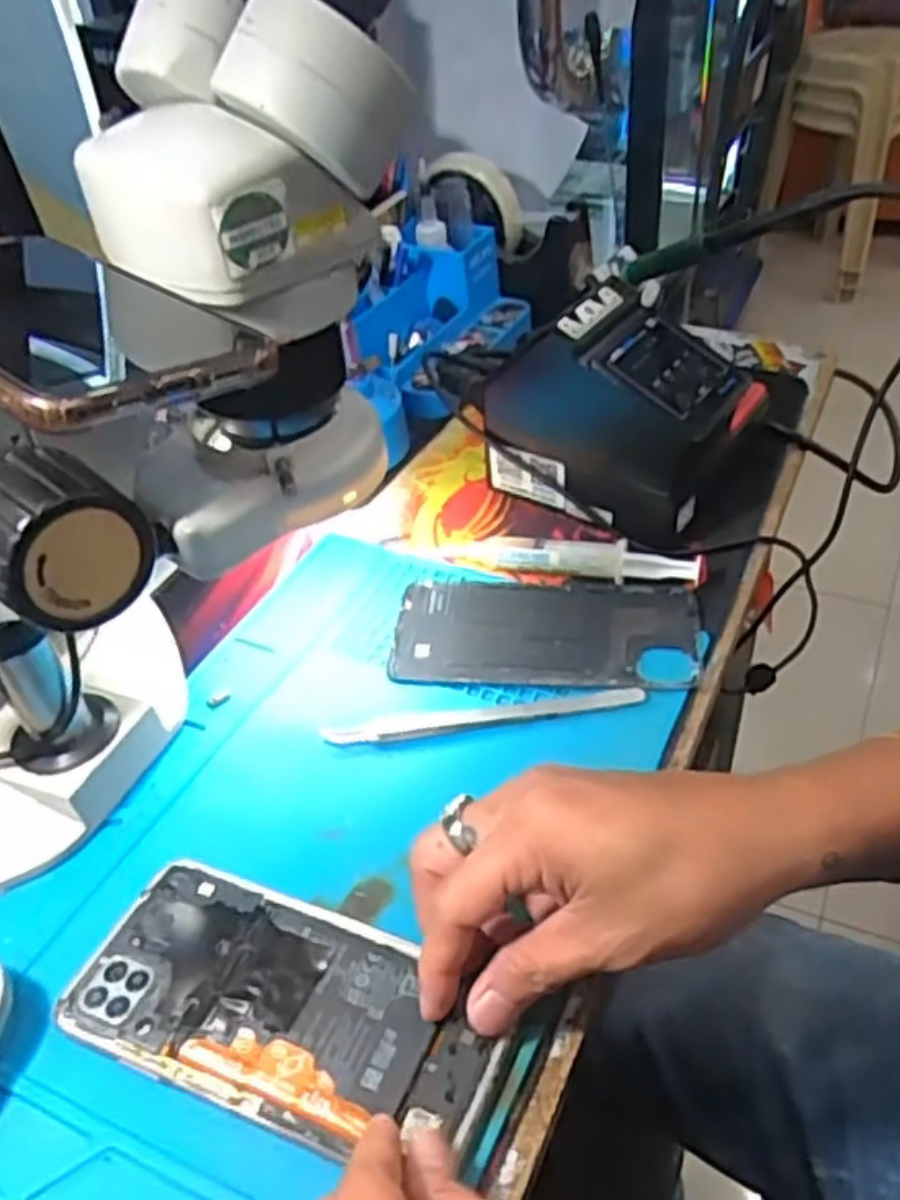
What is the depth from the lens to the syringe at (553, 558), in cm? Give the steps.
Opposite edges: (435, 551), (705, 569)
Real span parallel to the image plane ~ 14.8 cm
Span in pixels = sqrt((705 - 435)**2 + (569 - 551)**2) = 271 px
Focal length ~ 940 px
Depth = focal length * real span / span in pixels = 940 * 14.8 / 271 = 51.3 cm
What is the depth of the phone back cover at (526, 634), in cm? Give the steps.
Opposite edges: (395, 632), (698, 636)
Real span parallel to the image plane ~ 15.7 cm
Span in pixels = sqrt((698 - 395)**2 + (636 - 632)**2) = 303 px
Depth = focal length * real span / span in pixels = 940 * 15.7 / 303 = 48.7 cm
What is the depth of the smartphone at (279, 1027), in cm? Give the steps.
Opposite edges: (109, 935), (487, 1108)
Real span parallel to the image plane ~ 14.9 cm
Span in pixels = sqrt((487 - 109)**2 + (1108 - 935)**2) = 416 px
Depth = focal length * real span / span in pixels = 940 * 14.9 / 416 = 33.7 cm
